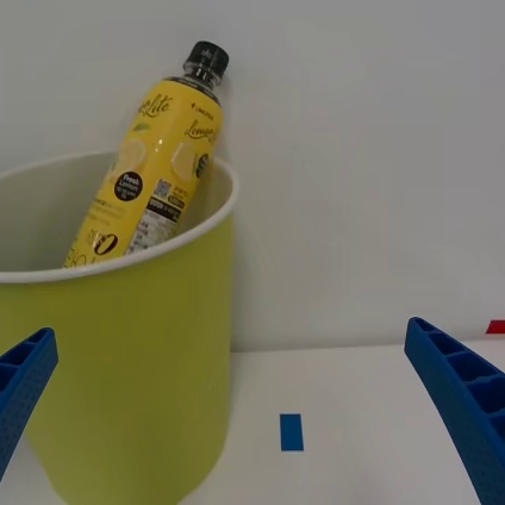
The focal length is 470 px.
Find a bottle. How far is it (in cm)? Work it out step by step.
Position in the image: (161, 161)
Opposite edges: (119, 145), (196, 183)
Apparent size = sqrt((196 - 119)^2 + (183 - 145)^2) = 86 px
Physical size ≈ 6.1 cm
Distance from the camera = focal length * physical size / apparent size = 470 * 6.1 / 86 = 33.3 cm
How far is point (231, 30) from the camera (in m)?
0.357
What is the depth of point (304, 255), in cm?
44.9
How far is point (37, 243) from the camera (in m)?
0.397
